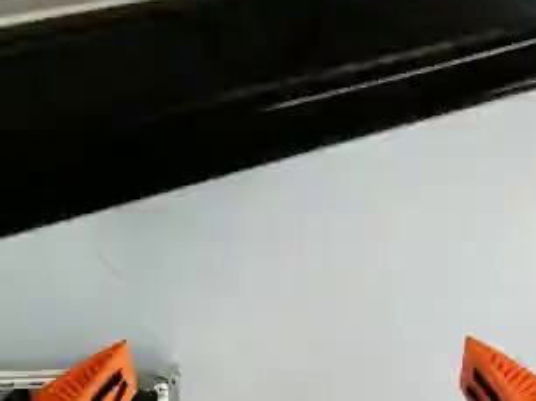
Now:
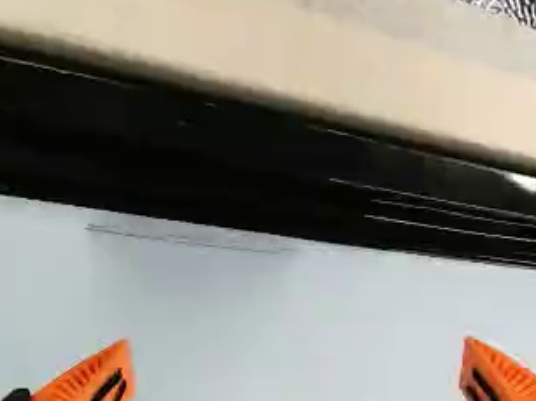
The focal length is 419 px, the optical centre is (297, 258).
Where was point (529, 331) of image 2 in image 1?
[534, 179]
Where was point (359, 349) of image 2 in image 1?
[353, 206]
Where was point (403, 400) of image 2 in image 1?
[400, 255]
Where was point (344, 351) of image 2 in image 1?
[337, 209]
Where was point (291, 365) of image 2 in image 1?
[282, 226]
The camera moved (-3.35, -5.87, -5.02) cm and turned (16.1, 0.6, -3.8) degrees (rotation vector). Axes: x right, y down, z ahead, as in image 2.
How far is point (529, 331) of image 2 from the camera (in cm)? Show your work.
In image 1: (534, 179)
Lens distortion: small
Without the rotation = (534, 179) rotated by (-16.1, -0.6, 3.8) degrees = (527, 313)
Shift in y = 313 − 331 = -18 px
Pixels from centre = 313 − 258 = 55 px
Depth = (focal length × move down − pixels from centre × move ahead) / shift = (419 × (-5.87) − 55 × (-5.02)) / (-18) = (-2459.53 − (-276.1)) / (-18) = -2183.43 / (-18) = 121.3 cm
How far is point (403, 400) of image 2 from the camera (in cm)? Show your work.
In image 1: (400, 255)
Lens distortion: small
Without the rotation = (400, 255) rotated by (-16.1, -0.6, 3.8) degrees = (395, 383)
Shift in y = 383 − 400 = -17 px
Pixels from centre = 383 − 258 = 125 px
Depth = (focal length × move down − pixels from centre × move ahead) / shift = (419 × (-5.87) − 125 × (-5.02)) / (-17) = (-2459.53 − (-627.5)) / (-17) = -1832.03 / (-17) = 107.8 cm
